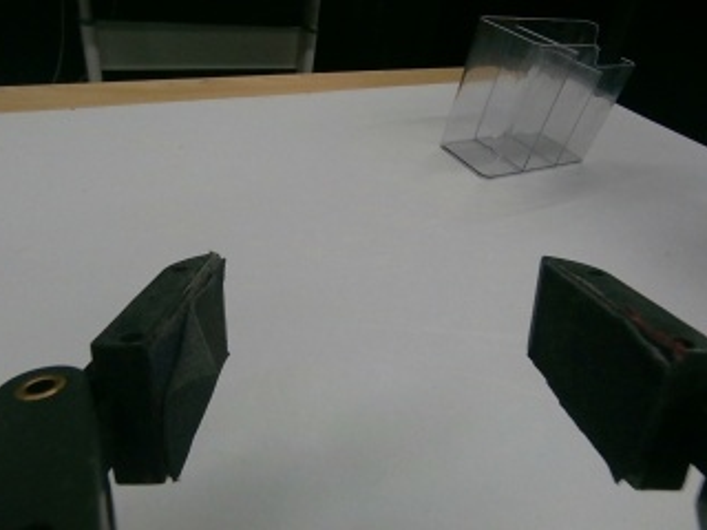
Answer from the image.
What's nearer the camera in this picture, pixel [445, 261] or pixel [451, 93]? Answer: pixel [445, 261]
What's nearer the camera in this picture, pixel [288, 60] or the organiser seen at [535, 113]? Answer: organiser seen at [535, 113]
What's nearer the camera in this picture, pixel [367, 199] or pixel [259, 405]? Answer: pixel [259, 405]
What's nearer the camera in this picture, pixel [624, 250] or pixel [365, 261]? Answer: pixel [365, 261]
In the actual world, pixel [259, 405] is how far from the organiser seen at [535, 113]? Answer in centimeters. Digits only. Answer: 29.2
